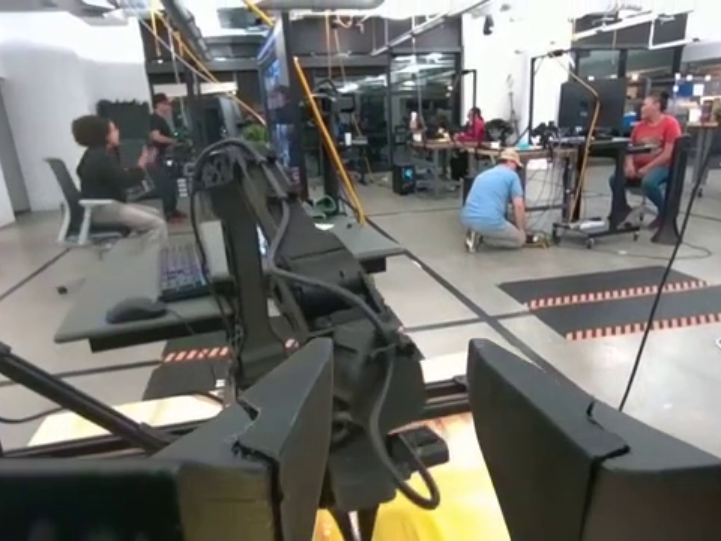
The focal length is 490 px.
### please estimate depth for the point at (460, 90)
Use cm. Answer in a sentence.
Seen from the camera, the point at (460, 90) lies at a depth of 583.7 cm.

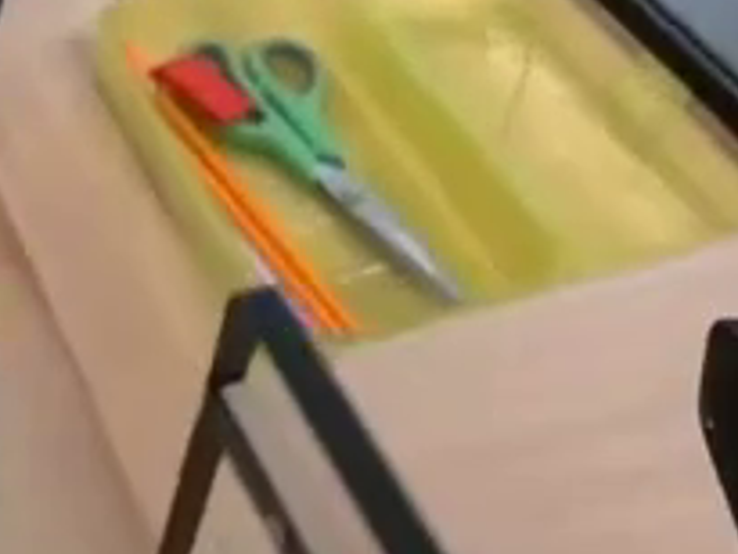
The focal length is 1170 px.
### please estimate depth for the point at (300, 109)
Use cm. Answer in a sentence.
Seen from the camera, the point at (300, 109) lies at a depth of 55.4 cm.

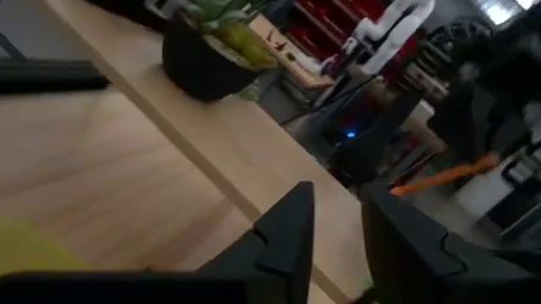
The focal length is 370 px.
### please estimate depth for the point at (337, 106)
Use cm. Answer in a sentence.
Seen from the camera, the point at (337, 106) lies at a depth of 240.9 cm.

